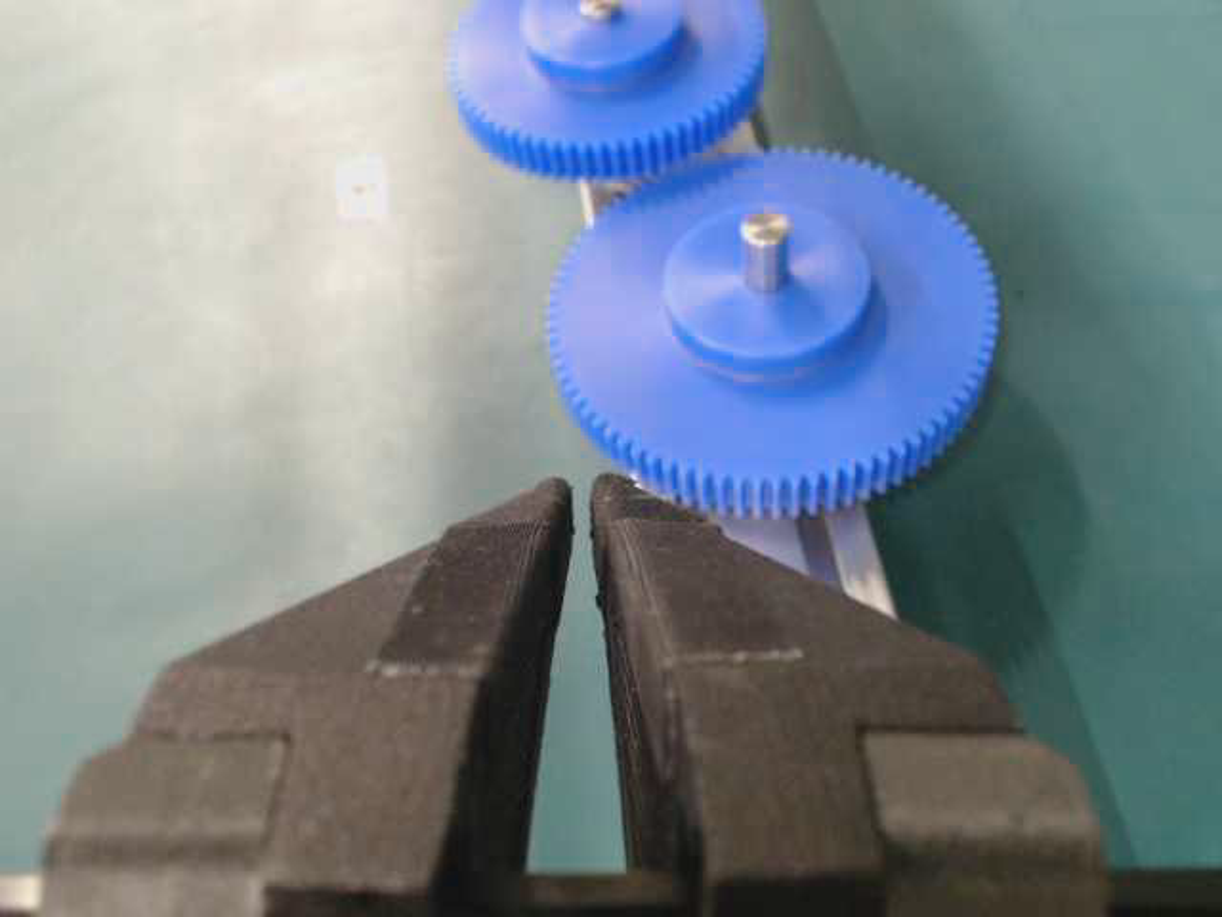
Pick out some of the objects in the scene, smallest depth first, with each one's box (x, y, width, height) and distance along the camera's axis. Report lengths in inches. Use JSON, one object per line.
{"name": "blue plastic gear", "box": [548, 151, 451, 365], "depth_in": 12.4}
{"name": "metal rail", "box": [579, 115, 318, 504], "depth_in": 12.5}
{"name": "blue plastic gear", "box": [449, 0, 319, 180], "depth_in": 14.4}

